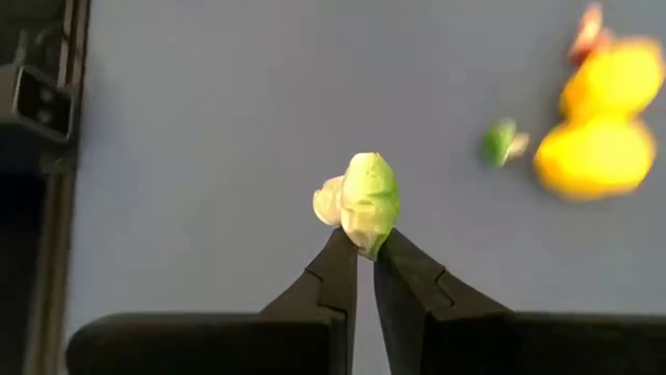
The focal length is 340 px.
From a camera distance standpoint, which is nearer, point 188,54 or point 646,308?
point 646,308

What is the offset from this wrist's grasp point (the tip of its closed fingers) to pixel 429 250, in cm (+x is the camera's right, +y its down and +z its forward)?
(5.8, 2.7, 13.0)

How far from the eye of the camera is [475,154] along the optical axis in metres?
0.26

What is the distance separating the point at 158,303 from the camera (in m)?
0.24

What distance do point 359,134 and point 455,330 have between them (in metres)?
0.22

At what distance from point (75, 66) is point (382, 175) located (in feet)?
1.10

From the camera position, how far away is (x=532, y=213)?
24.2 centimetres

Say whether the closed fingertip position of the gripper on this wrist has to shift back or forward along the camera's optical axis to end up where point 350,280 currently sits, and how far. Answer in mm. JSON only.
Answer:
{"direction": "back", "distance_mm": 39}

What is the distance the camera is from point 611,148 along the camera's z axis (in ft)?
0.69

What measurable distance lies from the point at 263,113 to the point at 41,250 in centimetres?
20.0

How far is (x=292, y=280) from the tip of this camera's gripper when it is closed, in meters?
0.14

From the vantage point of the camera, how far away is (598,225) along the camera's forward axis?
0.24 meters

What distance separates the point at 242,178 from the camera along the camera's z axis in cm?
26.4

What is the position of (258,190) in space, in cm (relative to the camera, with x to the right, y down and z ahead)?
(-5.6, 0.3, 26.1)

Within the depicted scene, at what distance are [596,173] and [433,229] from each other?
0.354ft

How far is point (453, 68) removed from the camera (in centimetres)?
27.9

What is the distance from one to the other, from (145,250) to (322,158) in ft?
0.49

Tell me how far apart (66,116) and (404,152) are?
0.896ft

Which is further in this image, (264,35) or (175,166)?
(264,35)

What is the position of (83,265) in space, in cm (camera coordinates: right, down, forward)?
(-18.7, 5.9, 25.3)

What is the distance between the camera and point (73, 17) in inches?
12.53

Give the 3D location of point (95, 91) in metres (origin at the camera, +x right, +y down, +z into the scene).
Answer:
(-0.209, -0.084, 0.296)

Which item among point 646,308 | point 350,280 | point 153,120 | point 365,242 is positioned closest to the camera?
point 350,280

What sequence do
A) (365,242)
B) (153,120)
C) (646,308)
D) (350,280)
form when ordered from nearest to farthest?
(350,280), (365,242), (646,308), (153,120)

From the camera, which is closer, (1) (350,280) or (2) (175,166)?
(1) (350,280)

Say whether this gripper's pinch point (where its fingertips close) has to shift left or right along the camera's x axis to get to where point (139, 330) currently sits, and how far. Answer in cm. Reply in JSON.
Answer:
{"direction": "left", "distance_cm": 3.0}

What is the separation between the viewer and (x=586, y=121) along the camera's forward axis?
8.74 inches
